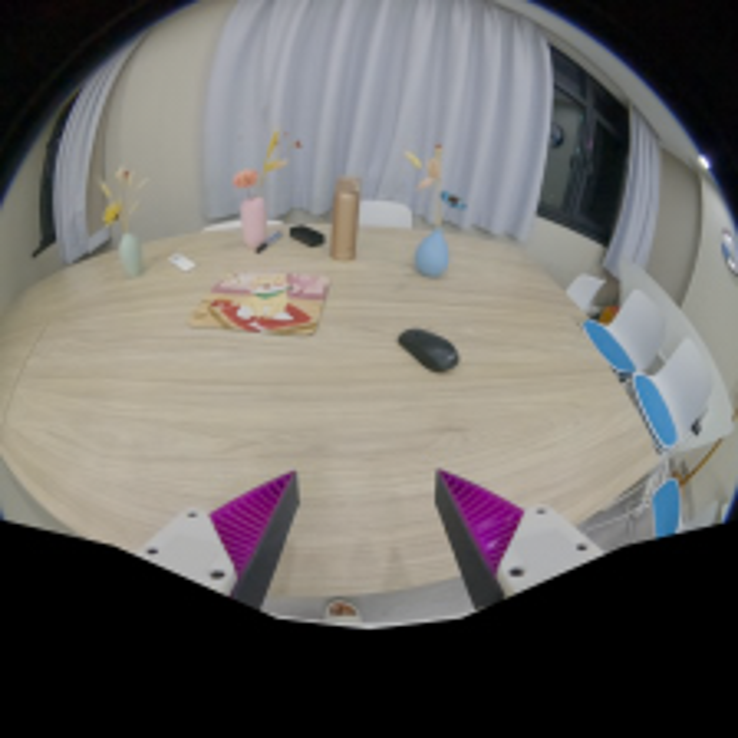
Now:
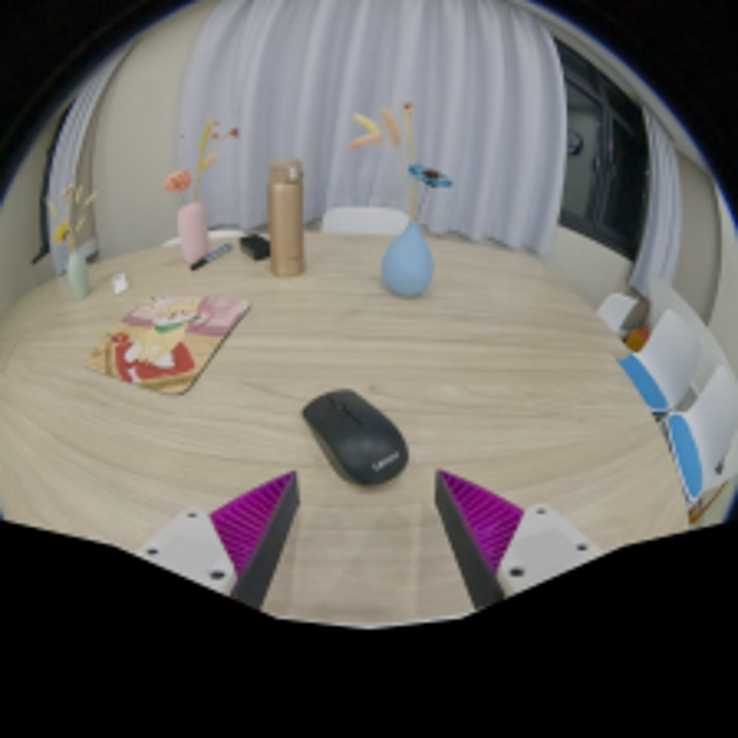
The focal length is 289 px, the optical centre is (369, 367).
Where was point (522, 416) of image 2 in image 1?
[511, 346]
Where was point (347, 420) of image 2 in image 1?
[428, 339]
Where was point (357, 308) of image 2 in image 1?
[403, 283]
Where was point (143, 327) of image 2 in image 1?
[242, 295]
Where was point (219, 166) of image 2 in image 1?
[244, 160]
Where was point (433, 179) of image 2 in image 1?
[454, 203]
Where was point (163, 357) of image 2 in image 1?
[279, 313]
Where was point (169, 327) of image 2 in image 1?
[270, 294]
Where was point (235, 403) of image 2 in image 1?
[353, 337]
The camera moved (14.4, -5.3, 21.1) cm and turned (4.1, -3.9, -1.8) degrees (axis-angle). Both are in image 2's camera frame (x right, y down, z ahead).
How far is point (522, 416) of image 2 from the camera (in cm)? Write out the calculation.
Same point in image 1: (511, 346)
Lens distortion: too large to triangulate
Depth by eye: about 29.4 cm
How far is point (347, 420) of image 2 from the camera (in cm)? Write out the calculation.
Same point in image 1: (428, 339)
Lens distortion: small
Corrected for the turn = (428, 339) rotated by (-4.1, 3.9, 1.8) degrees = (449, 362)
Disparity in x = 449 - 347 = 102 px
Pixels from centre = 449 - 369 = 80 px
Depth = (focal length * move right - pixels from centre * move ahead) / disparity = (289 * 14.4 - 80 * 21.1) / 102 = (4161.6 - 1688) / 102 = 2473.6 / 102 = 24.3 cm
